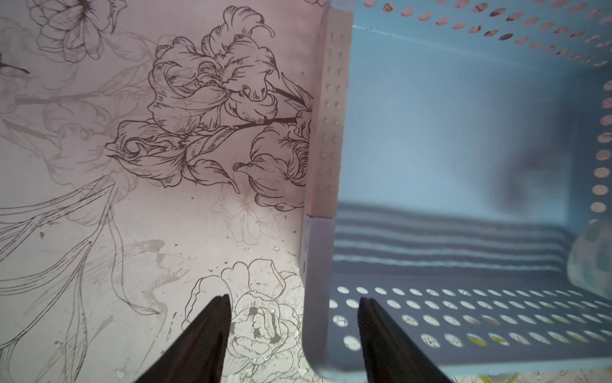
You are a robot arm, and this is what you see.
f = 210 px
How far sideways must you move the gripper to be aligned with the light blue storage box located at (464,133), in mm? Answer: right: 149
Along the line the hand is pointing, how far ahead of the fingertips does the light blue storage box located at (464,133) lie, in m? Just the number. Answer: 0.126
